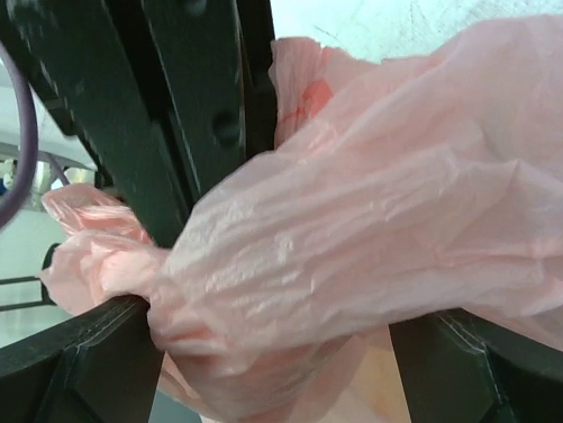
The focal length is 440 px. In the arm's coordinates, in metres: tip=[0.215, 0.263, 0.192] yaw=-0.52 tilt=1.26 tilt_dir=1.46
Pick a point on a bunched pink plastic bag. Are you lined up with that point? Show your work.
Bunched pink plastic bag: at (394, 205)
Going straight down, the gripper lands at: (524, 296)
Error right in the picture ≈ 0.056 m (measured parallel to the ground, though from here the point appears left of the landing spot)
Error up in the picture ≈ 0.015 m
Picture right, in the arm's axes = (cos(yaw), sin(yaw)) = (cos(-0.52), sin(-0.52)) = (0.868, -0.497)
Picture up, in the arm's axes = (-sin(yaw), cos(yaw)) = (0.497, 0.868)
Move = error right × picture right + error up × picture up = 0.056 × (0.868, -0.497) + 0.015 × (0.497, 0.868) = (0.056, -0.015) m
Target = tip + move = (0.215, 0.263) + (0.056, -0.015) = (0.271, 0.248) m
Length of the move = √(0.056² + (-0.015)²) = 0.058 m
Lined up (within 0.02 m)? 0.058 ≥ 0.02, so no
